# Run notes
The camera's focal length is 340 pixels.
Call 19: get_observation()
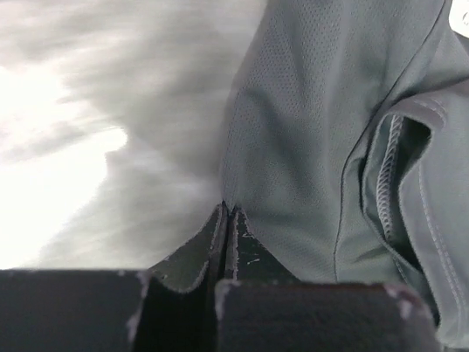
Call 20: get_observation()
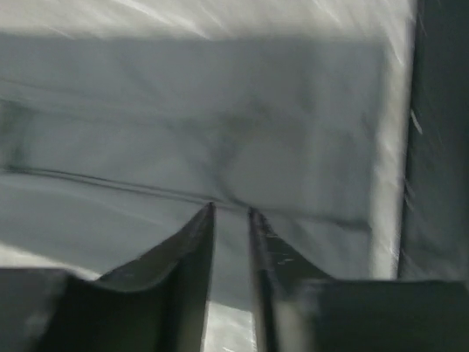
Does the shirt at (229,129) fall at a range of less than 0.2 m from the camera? no
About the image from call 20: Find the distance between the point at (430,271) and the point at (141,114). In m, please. About 0.284 m apart.
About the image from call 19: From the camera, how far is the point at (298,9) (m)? Depth: 0.138 m.
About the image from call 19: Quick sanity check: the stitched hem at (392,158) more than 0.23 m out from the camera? no
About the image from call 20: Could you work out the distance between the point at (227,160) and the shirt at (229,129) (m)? My estimate is 0.028 m.
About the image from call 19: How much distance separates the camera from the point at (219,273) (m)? Somewhere near 0.082 m.
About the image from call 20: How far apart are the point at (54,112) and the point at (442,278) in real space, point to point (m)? approx 0.394 m
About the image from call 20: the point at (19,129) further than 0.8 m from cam no
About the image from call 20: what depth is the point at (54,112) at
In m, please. That's 0.367 m.
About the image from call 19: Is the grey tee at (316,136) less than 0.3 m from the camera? yes
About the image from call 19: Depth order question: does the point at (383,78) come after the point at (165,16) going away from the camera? yes
